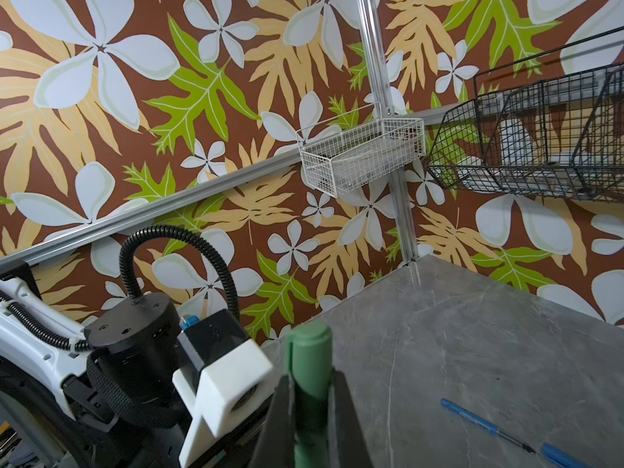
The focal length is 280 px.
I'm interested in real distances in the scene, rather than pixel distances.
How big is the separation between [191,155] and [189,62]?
0.176 m

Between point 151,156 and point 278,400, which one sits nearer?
point 278,400

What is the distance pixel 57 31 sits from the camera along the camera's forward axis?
1.551 feet

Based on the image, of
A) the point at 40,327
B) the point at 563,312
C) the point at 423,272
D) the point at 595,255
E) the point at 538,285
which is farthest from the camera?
the point at 423,272

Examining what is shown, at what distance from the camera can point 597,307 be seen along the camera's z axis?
51.6 cm

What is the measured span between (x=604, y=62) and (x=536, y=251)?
0.318 meters

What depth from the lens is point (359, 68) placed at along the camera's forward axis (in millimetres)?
734

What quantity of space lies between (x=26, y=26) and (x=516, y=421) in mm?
981

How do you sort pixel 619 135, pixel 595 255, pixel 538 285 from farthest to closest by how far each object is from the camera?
pixel 538 285, pixel 595 255, pixel 619 135

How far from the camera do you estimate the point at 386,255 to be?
2.979ft

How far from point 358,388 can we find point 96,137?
683 millimetres

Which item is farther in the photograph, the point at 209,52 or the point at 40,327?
the point at 209,52

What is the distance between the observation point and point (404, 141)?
0.647 metres

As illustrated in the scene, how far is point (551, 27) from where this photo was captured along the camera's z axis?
420 millimetres

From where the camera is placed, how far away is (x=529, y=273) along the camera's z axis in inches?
23.82

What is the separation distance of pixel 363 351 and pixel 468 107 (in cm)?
51.3

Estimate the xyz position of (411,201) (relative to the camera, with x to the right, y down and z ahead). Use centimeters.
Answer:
(30.0, -9.3, 84.7)

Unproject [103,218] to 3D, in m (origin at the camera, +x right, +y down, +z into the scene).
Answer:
(-0.433, -0.031, 0.556)

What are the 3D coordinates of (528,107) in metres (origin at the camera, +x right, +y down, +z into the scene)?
(0.353, -0.194, 0.463)

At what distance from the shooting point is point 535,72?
0.456m

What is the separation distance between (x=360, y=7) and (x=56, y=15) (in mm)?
635

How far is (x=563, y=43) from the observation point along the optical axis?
41.5cm

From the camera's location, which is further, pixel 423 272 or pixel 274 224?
pixel 423 272
